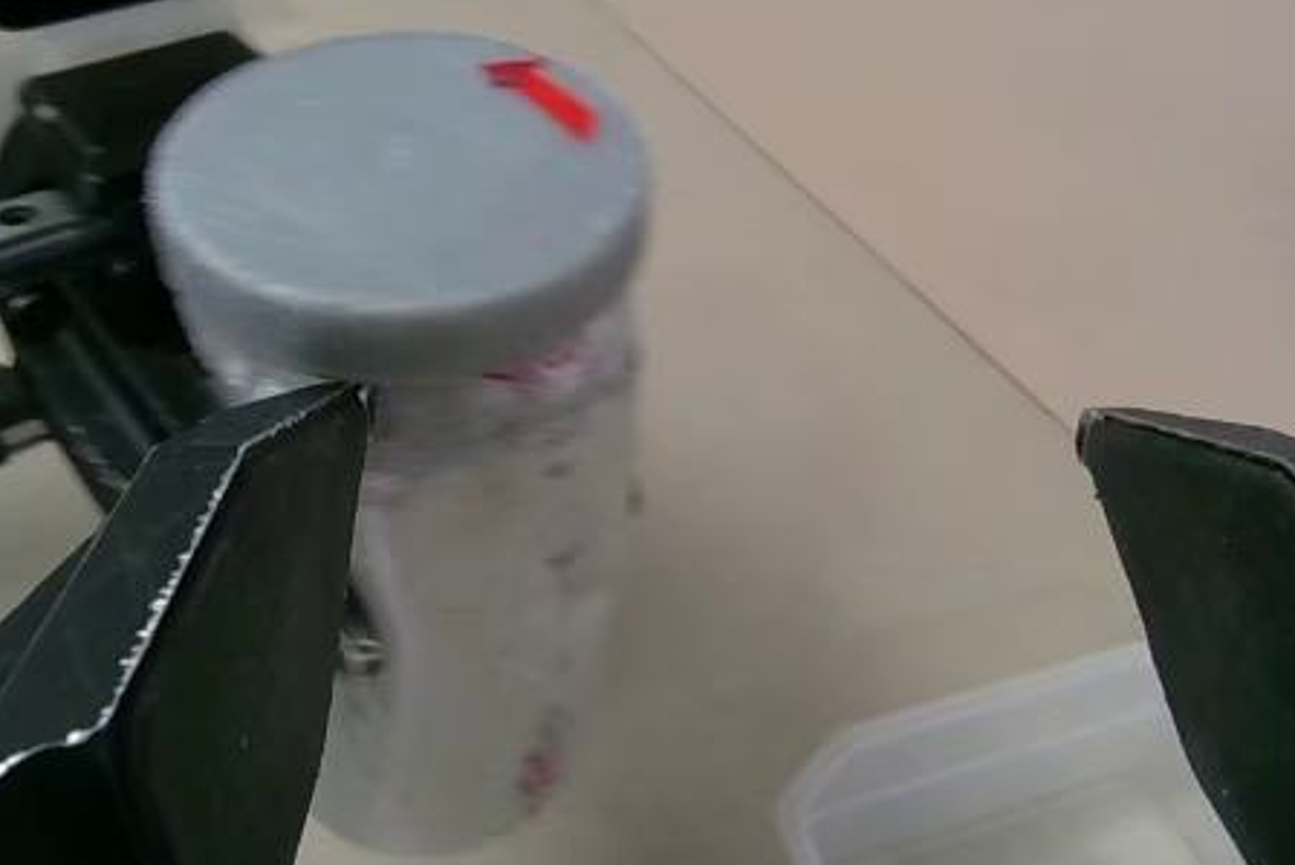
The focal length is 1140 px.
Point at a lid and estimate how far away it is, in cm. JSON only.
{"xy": [394, 198], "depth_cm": 11.1}
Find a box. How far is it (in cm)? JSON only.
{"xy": [1016, 820], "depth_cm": 26.1}
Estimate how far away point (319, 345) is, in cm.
10.4
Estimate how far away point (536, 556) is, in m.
0.130
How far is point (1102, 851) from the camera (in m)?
0.258
